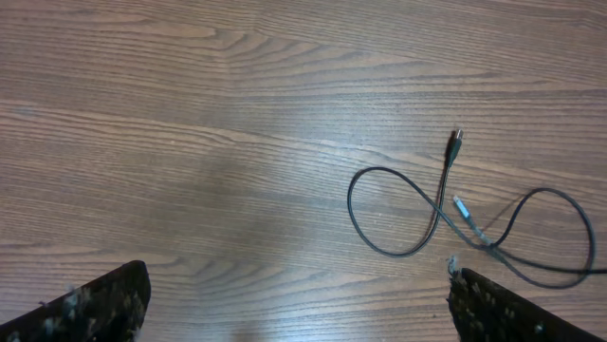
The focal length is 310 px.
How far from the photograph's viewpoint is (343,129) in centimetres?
39.3

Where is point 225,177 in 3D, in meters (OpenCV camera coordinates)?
(-0.098, 0.007, 0.382)

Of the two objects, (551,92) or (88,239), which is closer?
(88,239)

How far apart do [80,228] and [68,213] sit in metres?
0.023

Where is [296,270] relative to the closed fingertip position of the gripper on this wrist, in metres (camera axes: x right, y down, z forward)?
(-0.009, 0.090, 0.294)

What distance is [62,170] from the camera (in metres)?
0.369

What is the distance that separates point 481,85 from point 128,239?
1.614 feet

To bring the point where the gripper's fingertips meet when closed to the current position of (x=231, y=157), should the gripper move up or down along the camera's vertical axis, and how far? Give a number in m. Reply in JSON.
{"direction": "up", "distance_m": 0.052}

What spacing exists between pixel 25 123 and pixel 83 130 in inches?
2.67

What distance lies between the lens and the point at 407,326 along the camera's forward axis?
400 millimetres

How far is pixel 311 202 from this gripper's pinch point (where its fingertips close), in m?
0.295

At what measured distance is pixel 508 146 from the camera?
40.9 cm

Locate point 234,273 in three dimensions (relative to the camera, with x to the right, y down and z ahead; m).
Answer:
(-0.087, 0.126, 0.383)

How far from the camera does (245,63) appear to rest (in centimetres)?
38.4

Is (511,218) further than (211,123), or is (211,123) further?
(511,218)

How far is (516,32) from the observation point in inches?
16.16

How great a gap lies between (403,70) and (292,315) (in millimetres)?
344

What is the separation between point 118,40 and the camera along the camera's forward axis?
14.69 inches

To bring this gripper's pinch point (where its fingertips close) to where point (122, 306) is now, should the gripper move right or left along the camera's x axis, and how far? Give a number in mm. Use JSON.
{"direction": "left", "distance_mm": 47}

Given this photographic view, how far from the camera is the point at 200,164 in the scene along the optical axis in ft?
1.246

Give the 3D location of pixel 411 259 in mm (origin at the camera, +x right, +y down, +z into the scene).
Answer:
(139, 114, 400)

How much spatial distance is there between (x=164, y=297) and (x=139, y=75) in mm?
274

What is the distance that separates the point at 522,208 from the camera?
41.1cm

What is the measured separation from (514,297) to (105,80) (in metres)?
0.441
